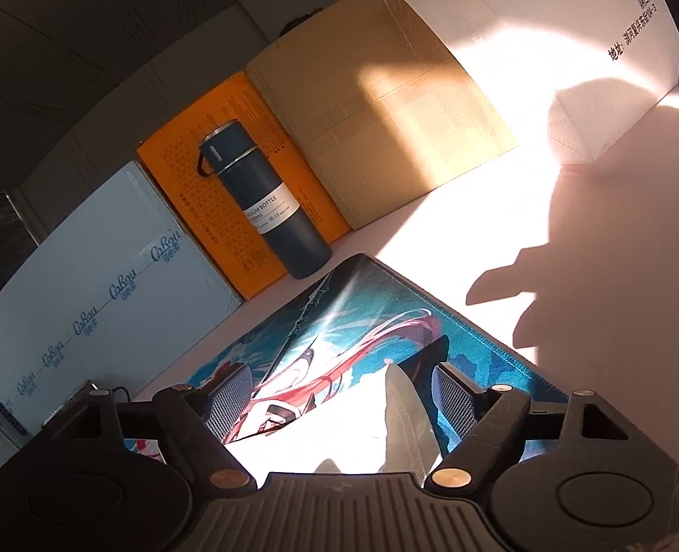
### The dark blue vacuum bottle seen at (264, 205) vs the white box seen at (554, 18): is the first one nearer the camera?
no

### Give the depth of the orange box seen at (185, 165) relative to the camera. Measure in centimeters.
Maybe 48.4 centimeters.

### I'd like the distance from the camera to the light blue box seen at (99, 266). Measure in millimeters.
Estimated at 468 millimeters.

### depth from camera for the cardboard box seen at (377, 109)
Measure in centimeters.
About 43.7 centimeters.

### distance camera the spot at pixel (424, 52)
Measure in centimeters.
Roughly 39.5 centimeters from the viewpoint.

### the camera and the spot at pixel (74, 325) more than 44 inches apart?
no

